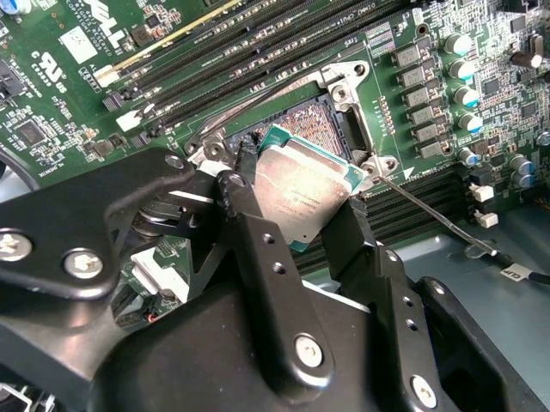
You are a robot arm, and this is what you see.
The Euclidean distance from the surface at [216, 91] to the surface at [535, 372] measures 19.0 cm.
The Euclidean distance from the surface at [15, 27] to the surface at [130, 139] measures 6.7 cm.
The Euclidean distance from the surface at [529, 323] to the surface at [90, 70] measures 24.2 cm.
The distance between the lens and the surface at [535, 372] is 14.3 cm.
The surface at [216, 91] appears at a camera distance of 16.6 cm.
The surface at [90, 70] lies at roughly 16.3 cm from the camera.
